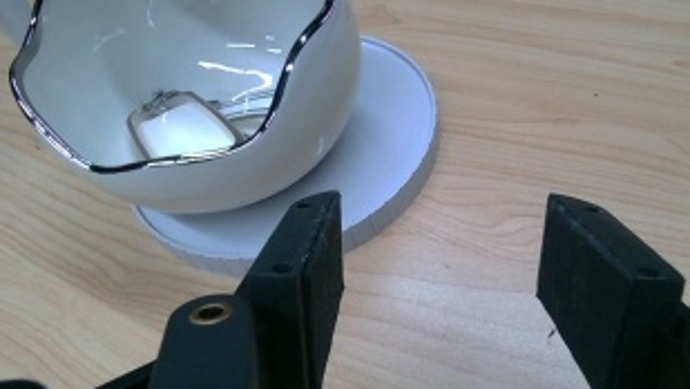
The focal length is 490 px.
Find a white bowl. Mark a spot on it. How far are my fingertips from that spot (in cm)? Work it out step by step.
Where the fingertips would meet: pixel (441, 242), depth: about 11.2 cm
White bowl: pixel (186, 34), depth: about 24.4 cm
Forward = object depth - fingertip depth = 24.4 - 11.2 = 13.2 cm
Right of the fingertips: about -11.8 cm
Down from the fingertips: about -9.7 cm
Total distance = sqrt(forward^2 + right^2 + down^2) = sqrt(13.2^2 + (-11.8)^2 + (-9.7)^2) = 20.2 cm
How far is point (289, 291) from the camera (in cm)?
7.5
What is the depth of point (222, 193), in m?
0.188
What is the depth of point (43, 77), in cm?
19.7
